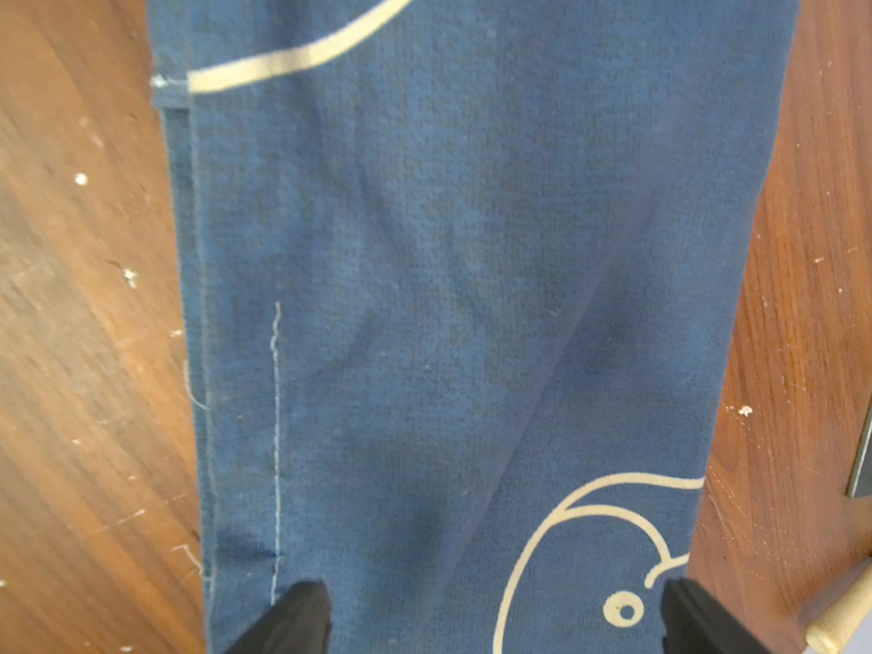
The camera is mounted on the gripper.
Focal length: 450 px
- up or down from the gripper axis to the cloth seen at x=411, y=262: up
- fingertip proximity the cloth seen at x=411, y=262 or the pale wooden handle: cloth
